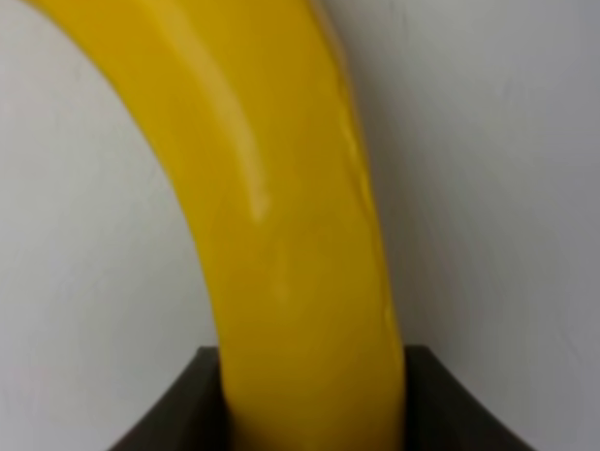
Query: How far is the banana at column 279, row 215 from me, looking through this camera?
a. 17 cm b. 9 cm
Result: b. 9 cm
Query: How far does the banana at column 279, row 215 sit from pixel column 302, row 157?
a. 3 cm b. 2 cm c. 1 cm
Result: c. 1 cm
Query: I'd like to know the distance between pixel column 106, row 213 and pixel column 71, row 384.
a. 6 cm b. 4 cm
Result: b. 4 cm
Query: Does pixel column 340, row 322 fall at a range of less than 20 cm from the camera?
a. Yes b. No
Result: a. Yes
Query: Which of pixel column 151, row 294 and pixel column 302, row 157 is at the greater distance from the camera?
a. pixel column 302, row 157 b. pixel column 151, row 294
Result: b. pixel column 151, row 294
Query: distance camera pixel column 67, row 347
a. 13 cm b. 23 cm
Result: a. 13 cm
